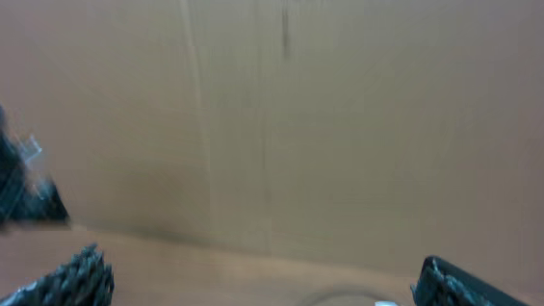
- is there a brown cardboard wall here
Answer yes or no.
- yes
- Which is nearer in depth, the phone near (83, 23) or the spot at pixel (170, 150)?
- not in frame
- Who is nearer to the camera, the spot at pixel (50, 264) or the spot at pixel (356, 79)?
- the spot at pixel (356, 79)
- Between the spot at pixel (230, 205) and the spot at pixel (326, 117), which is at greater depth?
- the spot at pixel (230, 205)
